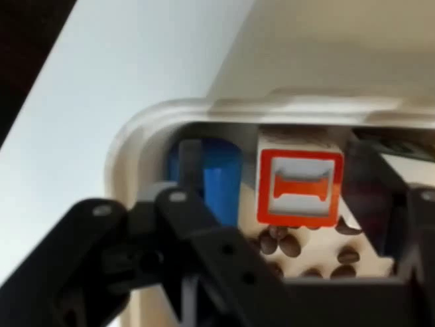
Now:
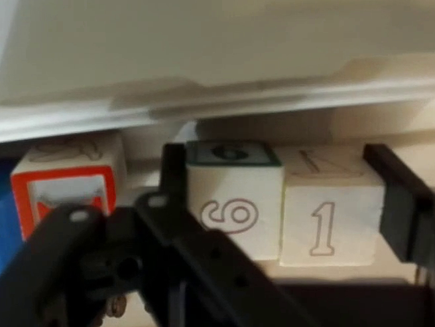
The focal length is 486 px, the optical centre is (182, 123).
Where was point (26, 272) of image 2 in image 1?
on the gripper
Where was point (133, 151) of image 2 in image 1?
hidden
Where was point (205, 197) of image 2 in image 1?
hidden
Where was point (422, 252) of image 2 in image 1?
on the gripper
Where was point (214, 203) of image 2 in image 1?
hidden
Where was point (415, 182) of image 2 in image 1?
on the gripper
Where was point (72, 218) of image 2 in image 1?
on the gripper
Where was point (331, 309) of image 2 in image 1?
on the gripper
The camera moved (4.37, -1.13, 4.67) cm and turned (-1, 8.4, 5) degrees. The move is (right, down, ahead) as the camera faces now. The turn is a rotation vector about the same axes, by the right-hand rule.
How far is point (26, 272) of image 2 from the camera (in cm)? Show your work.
Match in image 1: it moves with the camera, so can't triangulate
Depth by eye ≈ 9.6 cm
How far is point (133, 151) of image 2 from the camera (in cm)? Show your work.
Match in image 1: hidden, so can't triangulate
Depth by eye ≈ 17.4 cm
